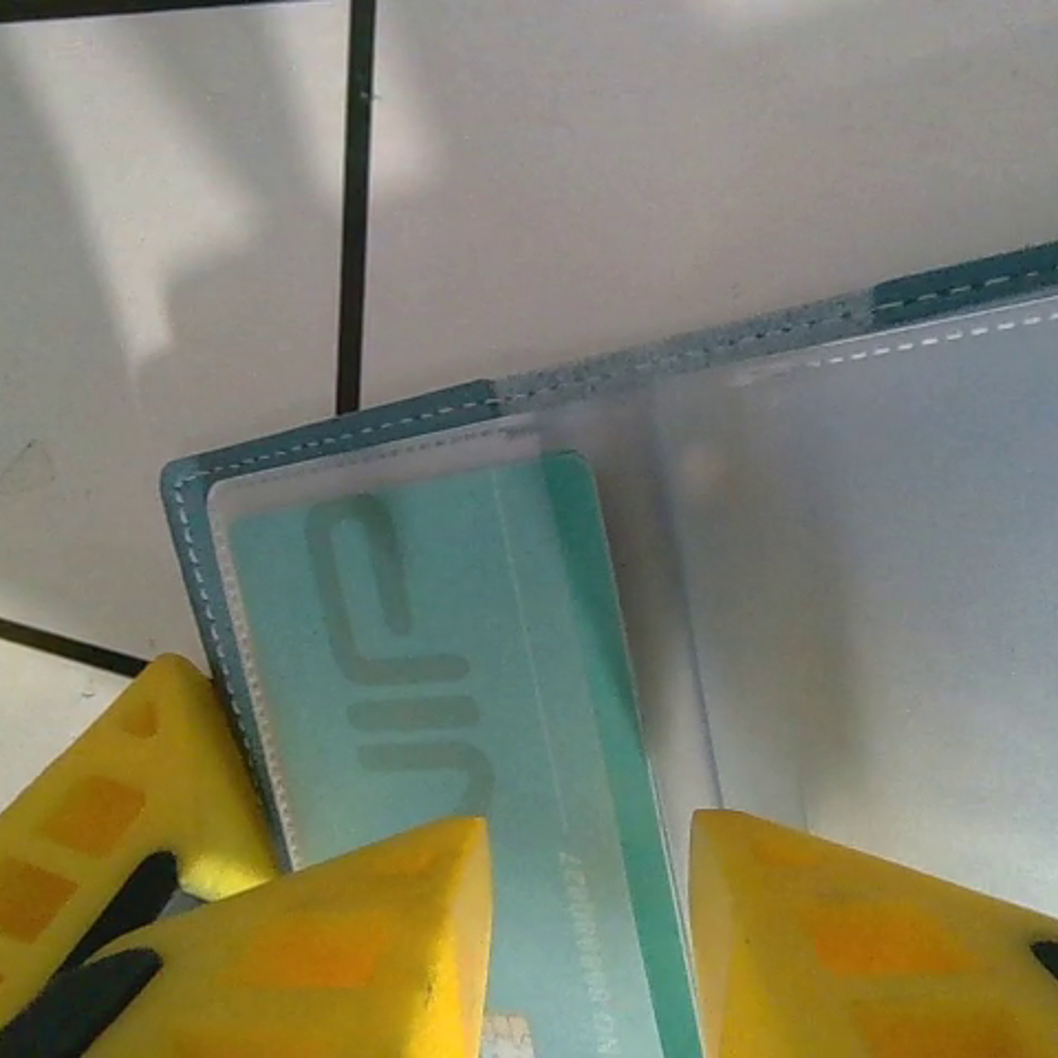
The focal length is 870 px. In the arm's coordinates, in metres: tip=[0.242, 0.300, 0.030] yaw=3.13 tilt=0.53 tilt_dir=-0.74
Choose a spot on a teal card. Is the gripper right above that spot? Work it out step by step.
Teal card: pixel (437, 662)
Going straight down, the gripper lands at: (624, 816)
Gap right in the image ≈ -0.023 m
Gap up in the image ≈ 0.018 m
Image right, in the arm's axes = (cos(yaw), sin(yaw)) = (cos(3.13), sin(3.13)) = (-1.000, 0.012)
Image up, in the arm's axes = (-sin(yaw), cos(yaw)) = (-0.012, -1.000)
Move = gap right · image right + gap up · image up = -0.023 · (-1.000, 0.012) + 0.018 · (-0.012, -1.000) = (0.023, -0.018) m
New position = tip + move = (0.242, 0.300) + (0.023, -0.018) = (0.265, 0.282) m
Length of the move = √(0.023² + (-0.018)²) = 0.029 m
Lined up (within 0.02 m)? 0.029 ≥ 0.02, so no
